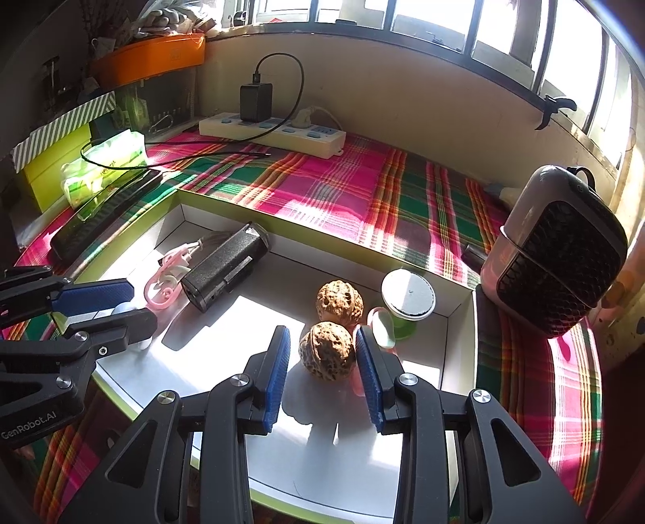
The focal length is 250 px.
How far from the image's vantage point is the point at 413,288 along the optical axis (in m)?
0.138

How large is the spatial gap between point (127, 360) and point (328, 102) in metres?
0.475

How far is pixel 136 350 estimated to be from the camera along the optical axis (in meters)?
0.120

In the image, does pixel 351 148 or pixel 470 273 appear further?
pixel 351 148

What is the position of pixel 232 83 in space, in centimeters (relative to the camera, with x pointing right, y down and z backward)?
(-18.9, -40.3, -39.8)

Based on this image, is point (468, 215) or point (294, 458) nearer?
point (294, 458)

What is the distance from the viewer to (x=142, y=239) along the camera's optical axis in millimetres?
158

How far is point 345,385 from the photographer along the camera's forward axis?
129 millimetres

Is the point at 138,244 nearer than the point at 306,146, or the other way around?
the point at 138,244

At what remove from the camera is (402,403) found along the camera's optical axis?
0.232ft

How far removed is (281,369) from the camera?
0.309 ft

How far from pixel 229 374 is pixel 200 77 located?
59.4 centimetres

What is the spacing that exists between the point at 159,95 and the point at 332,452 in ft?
1.951

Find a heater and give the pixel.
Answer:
(556, 265)

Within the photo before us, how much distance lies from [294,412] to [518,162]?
49.7 cm

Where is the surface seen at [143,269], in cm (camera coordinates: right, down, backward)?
(-14.0, -0.1, -16.0)

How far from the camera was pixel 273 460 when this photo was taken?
97 mm

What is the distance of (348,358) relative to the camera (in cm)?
11.5
